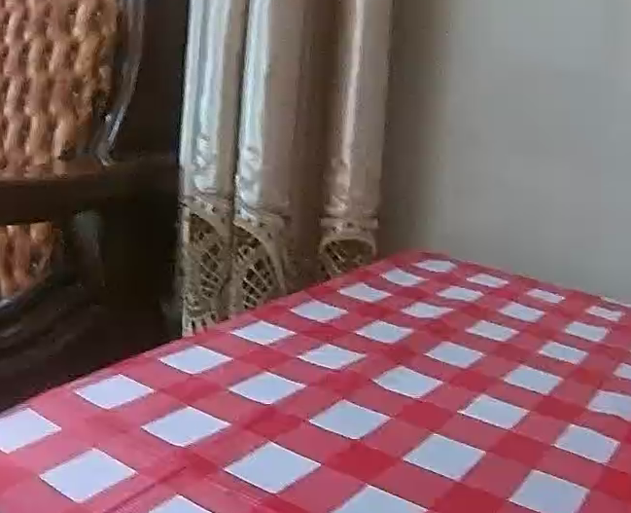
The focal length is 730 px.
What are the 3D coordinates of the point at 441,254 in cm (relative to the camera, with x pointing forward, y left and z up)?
(75.9, -13.2, 0.3)

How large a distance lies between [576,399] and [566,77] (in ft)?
1.21

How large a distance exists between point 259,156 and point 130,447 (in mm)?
408

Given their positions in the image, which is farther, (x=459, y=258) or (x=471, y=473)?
(x=459, y=258)

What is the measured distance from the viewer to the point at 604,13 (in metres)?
0.63

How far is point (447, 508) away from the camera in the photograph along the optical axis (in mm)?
290

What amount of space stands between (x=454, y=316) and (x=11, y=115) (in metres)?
0.63

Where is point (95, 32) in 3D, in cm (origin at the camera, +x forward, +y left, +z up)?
(79.5, 25.4, 26.6)

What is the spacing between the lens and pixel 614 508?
29.4 cm

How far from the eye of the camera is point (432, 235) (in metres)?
0.76

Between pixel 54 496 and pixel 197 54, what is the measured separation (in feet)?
1.76

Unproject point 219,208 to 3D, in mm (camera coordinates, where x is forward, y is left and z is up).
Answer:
(713, 95, 48)

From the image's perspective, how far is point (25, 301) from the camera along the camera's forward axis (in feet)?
2.44

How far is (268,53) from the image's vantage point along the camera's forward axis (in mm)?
663

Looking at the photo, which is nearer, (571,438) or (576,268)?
(571,438)

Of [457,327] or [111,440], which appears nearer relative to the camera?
[111,440]

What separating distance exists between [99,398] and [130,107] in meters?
0.49

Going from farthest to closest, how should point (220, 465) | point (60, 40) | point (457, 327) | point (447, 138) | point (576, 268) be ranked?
point (60, 40)
point (447, 138)
point (576, 268)
point (457, 327)
point (220, 465)

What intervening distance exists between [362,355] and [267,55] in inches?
13.31

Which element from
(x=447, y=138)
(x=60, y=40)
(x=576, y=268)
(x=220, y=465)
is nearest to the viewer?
(x=220, y=465)

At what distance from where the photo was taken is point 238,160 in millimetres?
696

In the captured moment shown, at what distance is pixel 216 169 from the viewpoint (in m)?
0.71

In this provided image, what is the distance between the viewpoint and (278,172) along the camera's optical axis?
0.69 meters
